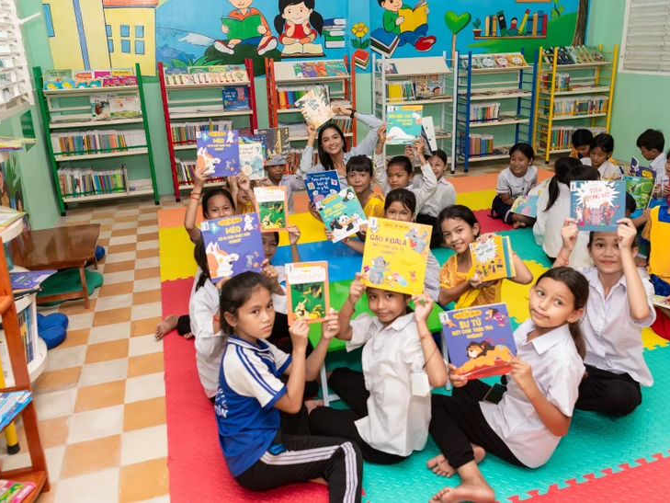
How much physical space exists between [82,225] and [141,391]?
7.15ft

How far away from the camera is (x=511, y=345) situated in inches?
77.6

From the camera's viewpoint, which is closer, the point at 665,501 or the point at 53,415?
the point at 665,501

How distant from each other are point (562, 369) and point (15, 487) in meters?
2.15

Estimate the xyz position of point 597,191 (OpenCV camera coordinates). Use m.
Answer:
(1.23, -0.28, 2.53)

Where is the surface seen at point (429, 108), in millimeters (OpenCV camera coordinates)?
(1343, -2033, 7679)

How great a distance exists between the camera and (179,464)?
8.01ft

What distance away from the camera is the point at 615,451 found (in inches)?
93.8

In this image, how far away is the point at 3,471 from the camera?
2370 millimetres

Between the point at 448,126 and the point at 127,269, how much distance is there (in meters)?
4.88

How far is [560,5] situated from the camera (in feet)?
24.1

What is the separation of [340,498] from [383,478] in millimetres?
325

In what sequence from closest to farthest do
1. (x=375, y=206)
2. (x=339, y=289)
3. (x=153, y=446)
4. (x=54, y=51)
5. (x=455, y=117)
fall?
(x=153, y=446)
(x=339, y=289)
(x=375, y=206)
(x=54, y=51)
(x=455, y=117)

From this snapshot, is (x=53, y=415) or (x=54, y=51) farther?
(x=54, y=51)

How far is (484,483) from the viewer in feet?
6.94

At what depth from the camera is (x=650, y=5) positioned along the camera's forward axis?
669 cm

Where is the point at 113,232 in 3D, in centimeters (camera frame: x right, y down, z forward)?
(-231, -20, 568)

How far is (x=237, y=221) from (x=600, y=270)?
5.79ft

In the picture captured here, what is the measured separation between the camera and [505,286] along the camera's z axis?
3988mm

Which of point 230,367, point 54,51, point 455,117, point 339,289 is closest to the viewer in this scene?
point 230,367

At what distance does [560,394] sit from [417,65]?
19.0ft

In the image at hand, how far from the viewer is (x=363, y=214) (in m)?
3.32

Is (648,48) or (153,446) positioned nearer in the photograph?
(153,446)
